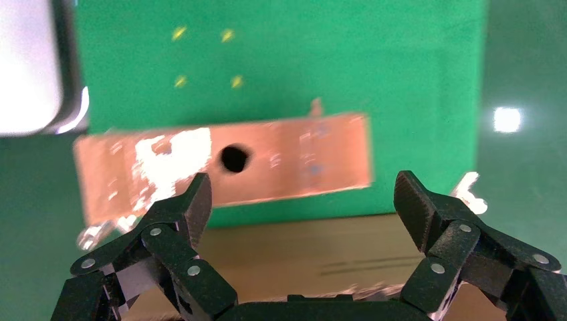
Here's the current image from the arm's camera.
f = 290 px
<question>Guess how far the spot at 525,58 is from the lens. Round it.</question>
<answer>around 0.37 meters</answer>
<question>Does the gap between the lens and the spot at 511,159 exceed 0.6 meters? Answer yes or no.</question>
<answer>no</answer>
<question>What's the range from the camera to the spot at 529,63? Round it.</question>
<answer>around 0.37 meters</answer>
